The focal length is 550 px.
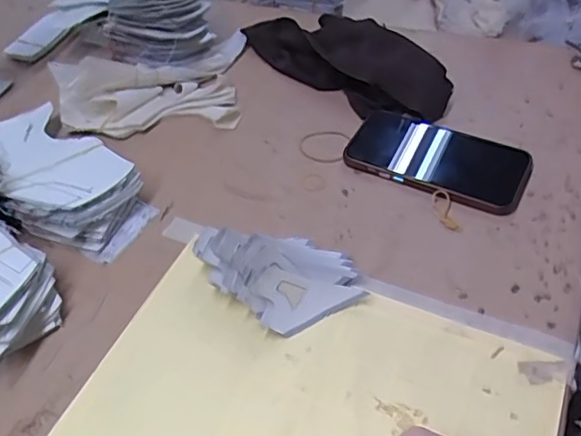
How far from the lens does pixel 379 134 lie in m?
0.530

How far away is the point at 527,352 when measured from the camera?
393 mm

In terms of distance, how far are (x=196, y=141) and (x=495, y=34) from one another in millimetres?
407

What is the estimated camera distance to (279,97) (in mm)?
613

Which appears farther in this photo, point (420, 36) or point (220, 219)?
point (420, 36)

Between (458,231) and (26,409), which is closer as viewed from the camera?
(26,409)

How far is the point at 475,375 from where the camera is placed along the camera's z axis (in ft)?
1.272

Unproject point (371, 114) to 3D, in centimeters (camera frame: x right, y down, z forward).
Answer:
(8.3, -10.8, 57.0)

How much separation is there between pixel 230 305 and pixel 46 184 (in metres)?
0.206

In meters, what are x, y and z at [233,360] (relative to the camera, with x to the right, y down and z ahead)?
(-0.042, 0.106, 0.409)

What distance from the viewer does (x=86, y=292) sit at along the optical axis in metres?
0.459

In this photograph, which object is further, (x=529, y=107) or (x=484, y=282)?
(x=529, y=107)

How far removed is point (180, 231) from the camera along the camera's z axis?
1.634 feet

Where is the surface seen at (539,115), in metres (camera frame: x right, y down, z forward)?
(0.245, -0.101, 0.542)

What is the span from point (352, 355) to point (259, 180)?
20.0 cm

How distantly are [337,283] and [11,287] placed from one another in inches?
9.77

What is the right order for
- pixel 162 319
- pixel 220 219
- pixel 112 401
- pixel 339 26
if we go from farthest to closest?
1. pixel 339 26
2. pixel 220 219
3. pixel 162 319
4. pixel 112 401

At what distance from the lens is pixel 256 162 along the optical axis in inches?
21.45

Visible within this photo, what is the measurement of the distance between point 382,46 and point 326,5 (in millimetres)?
187

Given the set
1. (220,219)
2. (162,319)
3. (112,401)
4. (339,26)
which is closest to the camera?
(112,401)

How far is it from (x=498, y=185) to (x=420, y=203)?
0.069 m

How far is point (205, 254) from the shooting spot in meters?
0.432

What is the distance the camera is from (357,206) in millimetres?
498
